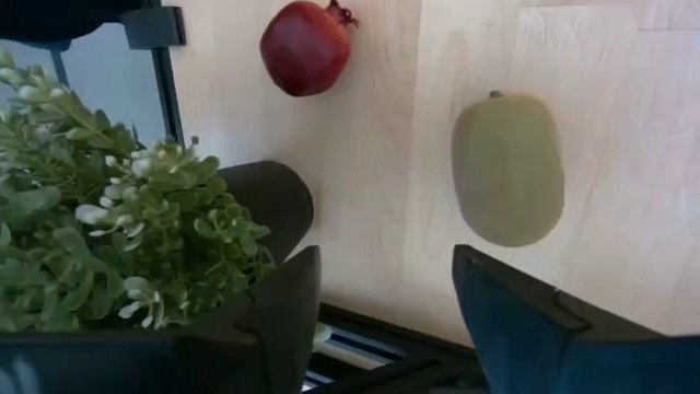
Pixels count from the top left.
Query: Someone faces the lens and wants the dark red fruit at pixel (306, 46). Starting from the brown-green kiwi, which way should they reach, their right or left?
Result: right
Query: Working leftmost-first in the camera view, which should be grasped before the other, the brown-green kiwi or the dark red fruit at pixel (306, 46)?
Result: the dark red fruit
Query: Were the photo printed and hung upside down on a wall, which of the brown-green kiwi or the dark red fruit at pixel (306, 46) would be seen nearer the ceiling?
Result: the brown-green kiwi
